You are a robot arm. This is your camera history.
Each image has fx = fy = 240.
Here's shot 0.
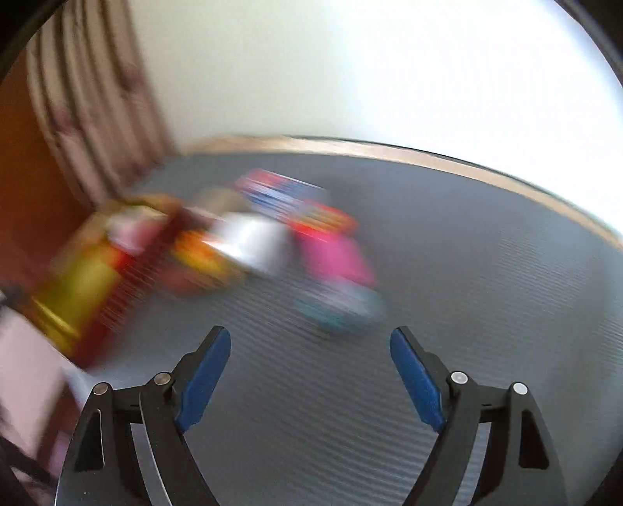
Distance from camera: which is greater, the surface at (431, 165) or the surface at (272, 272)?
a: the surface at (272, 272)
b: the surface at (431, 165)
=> b
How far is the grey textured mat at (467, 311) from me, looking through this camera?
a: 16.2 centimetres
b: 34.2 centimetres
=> a
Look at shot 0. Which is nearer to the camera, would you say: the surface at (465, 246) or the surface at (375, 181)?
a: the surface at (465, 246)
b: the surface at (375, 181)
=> a
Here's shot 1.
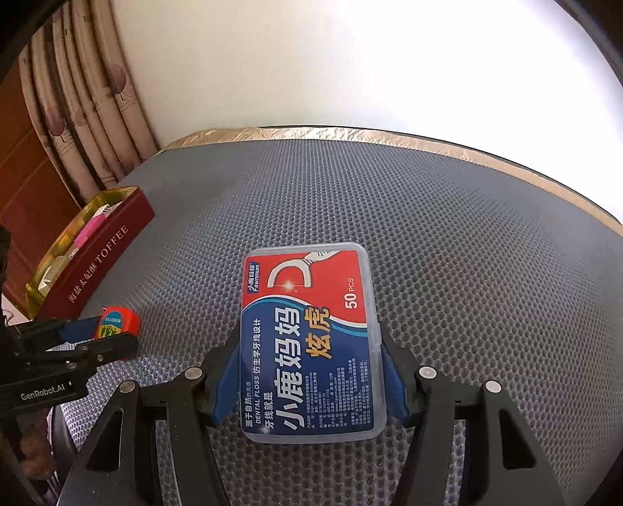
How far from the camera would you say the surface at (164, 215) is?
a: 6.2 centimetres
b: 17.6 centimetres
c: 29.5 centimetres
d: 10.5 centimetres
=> c
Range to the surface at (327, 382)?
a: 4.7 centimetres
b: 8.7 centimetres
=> b
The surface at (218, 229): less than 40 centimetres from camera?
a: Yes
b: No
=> a
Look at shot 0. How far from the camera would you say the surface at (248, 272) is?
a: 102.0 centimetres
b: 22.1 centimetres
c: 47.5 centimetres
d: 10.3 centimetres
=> b
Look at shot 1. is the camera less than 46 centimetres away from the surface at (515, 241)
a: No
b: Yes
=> b
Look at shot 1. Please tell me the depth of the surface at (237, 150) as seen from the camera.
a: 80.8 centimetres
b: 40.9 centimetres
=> b
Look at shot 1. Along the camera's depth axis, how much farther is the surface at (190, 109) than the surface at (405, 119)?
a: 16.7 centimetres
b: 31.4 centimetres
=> a
